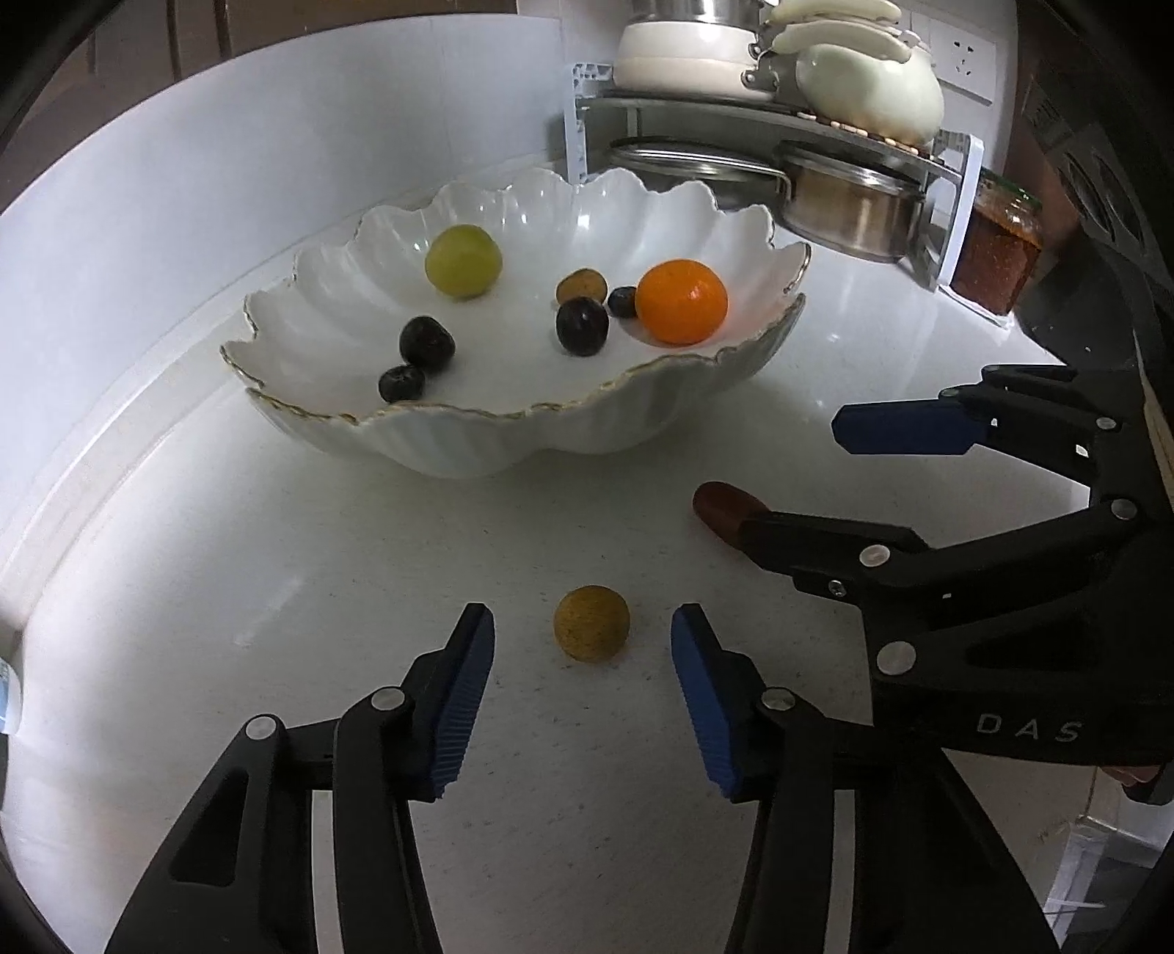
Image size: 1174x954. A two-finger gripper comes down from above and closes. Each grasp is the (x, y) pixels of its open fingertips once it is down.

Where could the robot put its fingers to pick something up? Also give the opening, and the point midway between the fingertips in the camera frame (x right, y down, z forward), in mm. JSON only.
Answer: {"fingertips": [[523, 638], [666, 625]], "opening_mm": 44, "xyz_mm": [4, 41, 132]}

